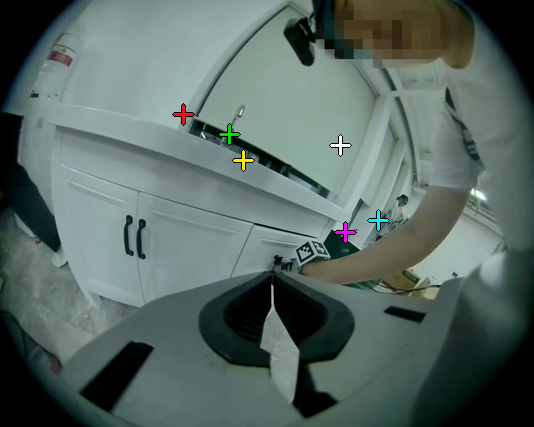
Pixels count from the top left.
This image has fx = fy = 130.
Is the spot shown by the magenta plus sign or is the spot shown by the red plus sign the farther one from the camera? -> spot shown by the magenta plus sign
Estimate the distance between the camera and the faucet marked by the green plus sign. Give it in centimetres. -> 49.3
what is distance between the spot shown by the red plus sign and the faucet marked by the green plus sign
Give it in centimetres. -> 29.8
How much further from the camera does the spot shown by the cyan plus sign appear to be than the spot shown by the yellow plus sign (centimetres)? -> 174.6
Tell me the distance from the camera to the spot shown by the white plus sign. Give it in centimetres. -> 108.2
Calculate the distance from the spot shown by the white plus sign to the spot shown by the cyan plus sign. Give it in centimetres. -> 185.2
